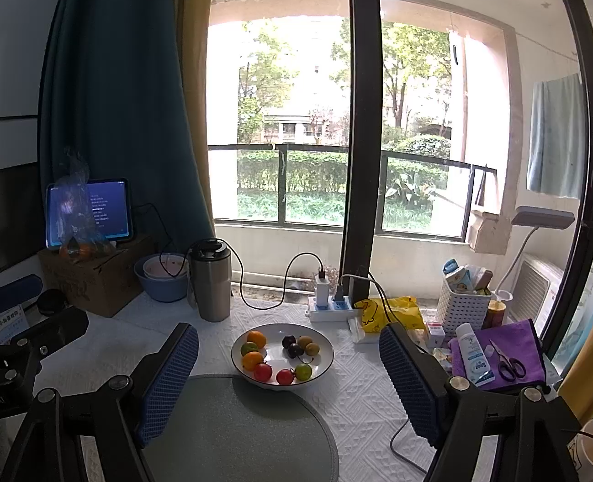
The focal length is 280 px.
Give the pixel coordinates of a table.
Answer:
(366, 412)

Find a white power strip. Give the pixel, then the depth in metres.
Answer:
(331,309), 0.605 metres

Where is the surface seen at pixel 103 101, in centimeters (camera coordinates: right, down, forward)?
(-50.0, -37.1, 54.2)

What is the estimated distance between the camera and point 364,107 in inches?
22.50

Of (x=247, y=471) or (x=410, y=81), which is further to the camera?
(x=410, y=81)

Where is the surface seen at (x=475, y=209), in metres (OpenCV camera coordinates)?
(1.429, -0.256, 1.909)

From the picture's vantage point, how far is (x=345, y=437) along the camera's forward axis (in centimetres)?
31.5

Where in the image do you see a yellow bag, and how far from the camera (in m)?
[395,314], 0.517 m

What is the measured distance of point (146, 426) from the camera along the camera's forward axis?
0.06 m

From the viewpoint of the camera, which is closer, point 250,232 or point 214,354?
point 214,354

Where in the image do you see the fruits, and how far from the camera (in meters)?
(295, 350), 0.469 meters

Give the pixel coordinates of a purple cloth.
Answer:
[521,339]

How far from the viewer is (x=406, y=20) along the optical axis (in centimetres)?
149.6

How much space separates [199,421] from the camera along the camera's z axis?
1.071 feet

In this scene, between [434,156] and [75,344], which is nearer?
[75,344]

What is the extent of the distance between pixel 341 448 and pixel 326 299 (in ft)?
1.15

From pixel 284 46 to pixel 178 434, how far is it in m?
2.07

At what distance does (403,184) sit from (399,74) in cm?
84.9

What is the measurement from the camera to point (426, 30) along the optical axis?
1503 millimetres

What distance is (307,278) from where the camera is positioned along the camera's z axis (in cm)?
206.1

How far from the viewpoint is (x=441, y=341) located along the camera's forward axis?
1.579ft

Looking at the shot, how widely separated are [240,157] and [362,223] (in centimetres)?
165.2
